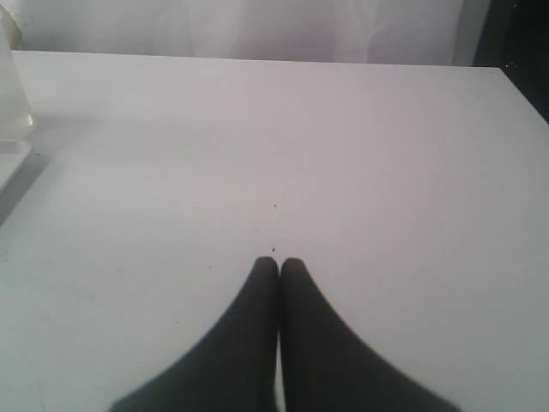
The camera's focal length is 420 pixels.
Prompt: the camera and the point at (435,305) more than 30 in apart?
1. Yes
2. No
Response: 2

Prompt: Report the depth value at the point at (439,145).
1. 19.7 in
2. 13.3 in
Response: 1

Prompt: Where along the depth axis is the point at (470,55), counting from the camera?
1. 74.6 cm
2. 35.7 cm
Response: 1

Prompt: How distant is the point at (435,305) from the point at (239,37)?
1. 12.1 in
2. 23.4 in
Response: 2

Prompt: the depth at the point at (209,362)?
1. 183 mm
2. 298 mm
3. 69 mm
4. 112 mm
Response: 3

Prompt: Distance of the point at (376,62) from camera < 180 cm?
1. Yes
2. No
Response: 1

